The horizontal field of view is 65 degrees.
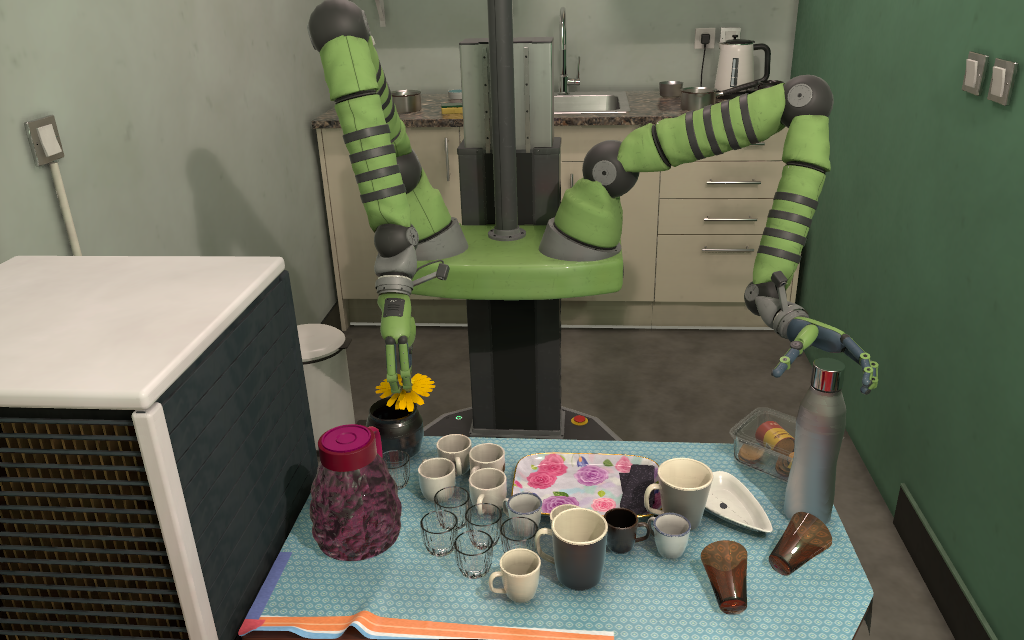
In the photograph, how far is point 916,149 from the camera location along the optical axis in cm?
210.9

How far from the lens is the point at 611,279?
1.720m

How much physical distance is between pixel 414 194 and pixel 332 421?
109.3cm

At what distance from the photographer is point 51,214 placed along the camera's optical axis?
5.305ft

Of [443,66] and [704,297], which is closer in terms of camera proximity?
[704,297]

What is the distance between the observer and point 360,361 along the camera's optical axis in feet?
10.532

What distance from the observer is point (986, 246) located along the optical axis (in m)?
1.734

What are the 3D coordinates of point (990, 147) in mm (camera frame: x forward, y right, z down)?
(1721, 1029, -371)

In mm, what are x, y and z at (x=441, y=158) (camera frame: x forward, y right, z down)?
(3127, -276, -631)

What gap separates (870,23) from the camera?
246.4 centimetres

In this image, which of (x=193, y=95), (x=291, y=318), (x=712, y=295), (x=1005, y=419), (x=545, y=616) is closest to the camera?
(x=545, y=616)

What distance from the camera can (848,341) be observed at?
4.466 feet

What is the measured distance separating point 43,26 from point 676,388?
2207 millimetres

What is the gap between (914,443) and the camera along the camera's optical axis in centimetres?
210.1

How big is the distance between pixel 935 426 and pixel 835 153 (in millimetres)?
1183

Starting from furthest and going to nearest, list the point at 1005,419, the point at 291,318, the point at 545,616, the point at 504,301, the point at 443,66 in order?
1. the point at 443,66
2. the point at 504,301
3. the point at 1005,419
4. the point at 291,318
5. the point at 545,616

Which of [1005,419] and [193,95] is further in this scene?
[193,95]

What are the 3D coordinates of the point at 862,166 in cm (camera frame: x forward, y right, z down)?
(252.2, 110.5, -48.4)

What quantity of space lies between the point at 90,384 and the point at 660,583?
80.4cm

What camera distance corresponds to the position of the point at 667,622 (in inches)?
43.18

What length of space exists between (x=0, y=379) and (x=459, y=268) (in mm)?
925

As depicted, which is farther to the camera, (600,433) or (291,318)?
(600,433)

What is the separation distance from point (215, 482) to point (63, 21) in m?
1.143
